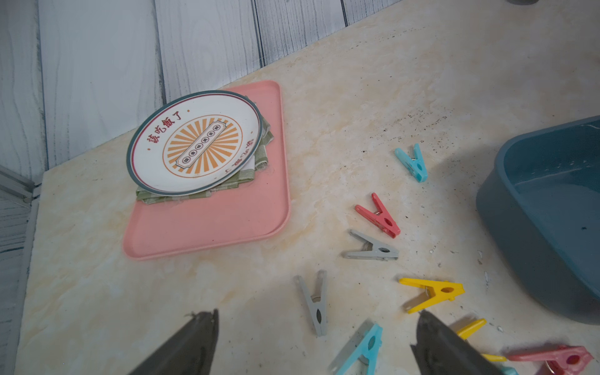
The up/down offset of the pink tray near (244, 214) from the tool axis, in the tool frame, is 0.053 m down.
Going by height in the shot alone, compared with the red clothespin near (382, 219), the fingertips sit lower.
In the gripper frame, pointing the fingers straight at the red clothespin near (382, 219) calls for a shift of 0.085 m right and 0.040 m down.
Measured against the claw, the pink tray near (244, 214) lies left.
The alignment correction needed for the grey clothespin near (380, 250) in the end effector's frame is 0.079 m right and 0.061 m down.
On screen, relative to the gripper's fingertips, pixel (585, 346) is lower.
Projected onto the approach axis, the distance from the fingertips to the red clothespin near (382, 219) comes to 0.138 m.
